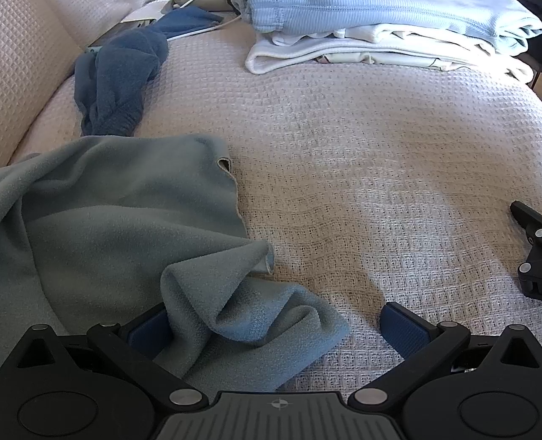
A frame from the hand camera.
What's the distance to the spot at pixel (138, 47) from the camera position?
0.265 meters
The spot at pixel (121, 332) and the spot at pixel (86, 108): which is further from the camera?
the spot at pixel (86, 108)
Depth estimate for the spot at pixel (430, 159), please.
0.191 meters
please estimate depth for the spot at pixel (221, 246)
0.144 meters
